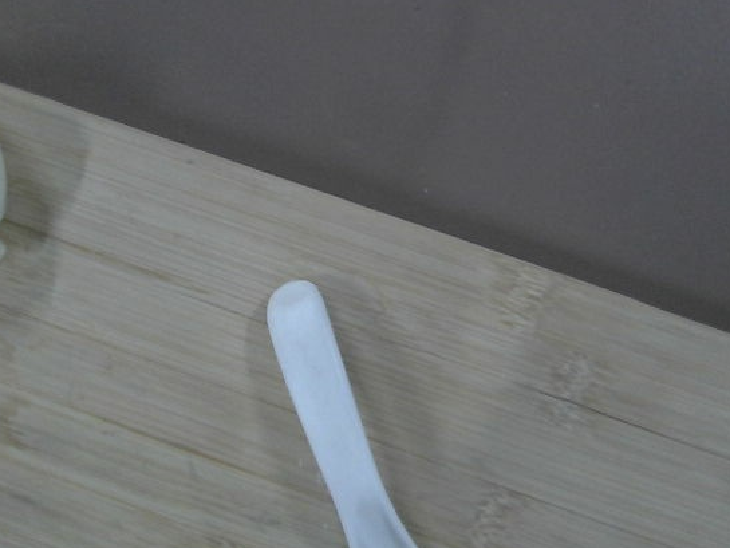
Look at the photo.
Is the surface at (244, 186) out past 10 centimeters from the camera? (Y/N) Y
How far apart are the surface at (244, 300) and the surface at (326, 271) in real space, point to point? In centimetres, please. 2.6 centimeters
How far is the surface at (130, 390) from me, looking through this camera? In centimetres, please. 18.7 centimeters
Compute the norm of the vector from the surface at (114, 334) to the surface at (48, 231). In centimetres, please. 3.6 centimeters
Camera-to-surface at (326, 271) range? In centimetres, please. 18.1 centimeters
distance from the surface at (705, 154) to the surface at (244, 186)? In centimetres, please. 13.8 centimeters
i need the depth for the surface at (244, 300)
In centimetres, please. 18.3 centimeters
